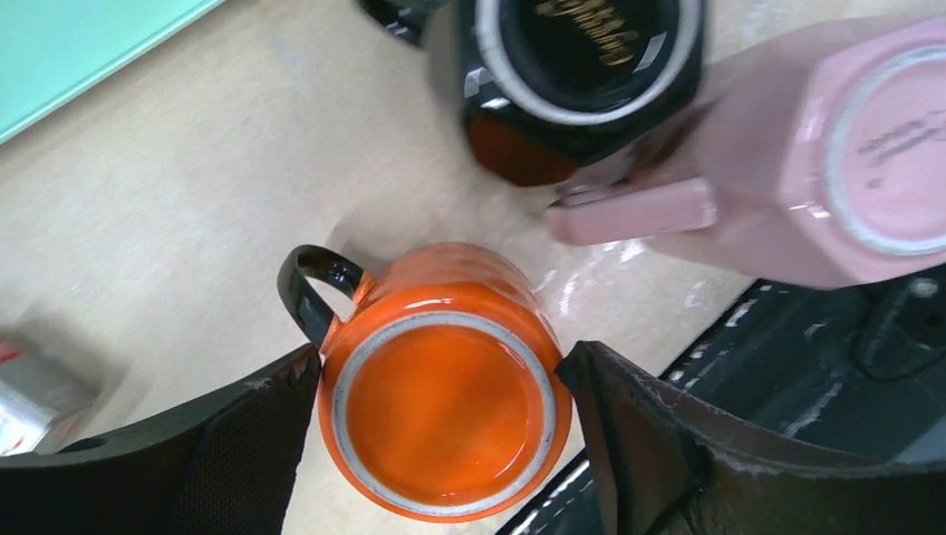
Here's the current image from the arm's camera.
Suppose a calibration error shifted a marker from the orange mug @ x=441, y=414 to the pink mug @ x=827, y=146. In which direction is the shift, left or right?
right
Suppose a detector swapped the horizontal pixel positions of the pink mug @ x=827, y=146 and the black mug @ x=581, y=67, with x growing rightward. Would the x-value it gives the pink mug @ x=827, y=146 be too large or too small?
too small
